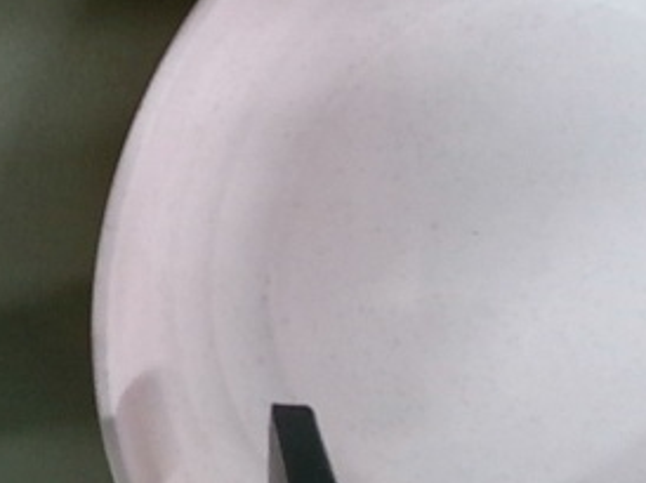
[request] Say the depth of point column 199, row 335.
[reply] ~7.1 inches
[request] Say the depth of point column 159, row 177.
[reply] ~6.3 inches
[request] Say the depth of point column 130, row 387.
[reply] ~6.6 inches
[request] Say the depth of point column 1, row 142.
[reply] ~6.4 inches
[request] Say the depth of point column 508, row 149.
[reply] ~7.9 inches
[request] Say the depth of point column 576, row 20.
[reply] ~7.8 inches
